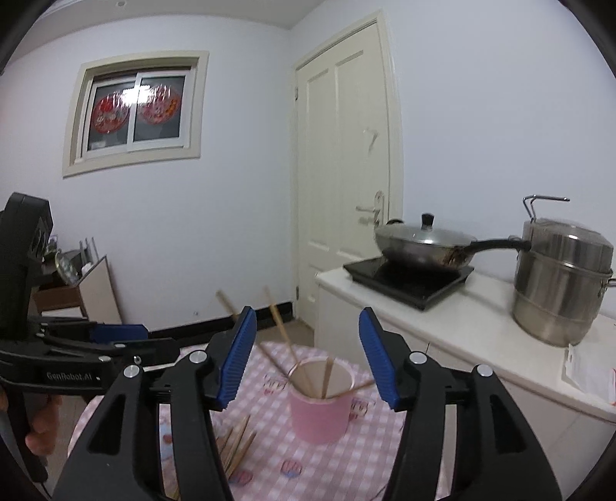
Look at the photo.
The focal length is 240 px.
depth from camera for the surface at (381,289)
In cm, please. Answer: 56 centimetres.
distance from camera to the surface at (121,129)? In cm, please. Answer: Maybe 109 centimetres.
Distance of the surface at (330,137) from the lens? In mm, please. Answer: The camera is 1273 millimetres from the surface at (330,137).
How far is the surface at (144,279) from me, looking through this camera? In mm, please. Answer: I'd say 1313 millimetres.
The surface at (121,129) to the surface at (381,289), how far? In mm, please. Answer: Somewhere around 1784 millimetres.
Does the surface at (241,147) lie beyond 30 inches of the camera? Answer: Yes
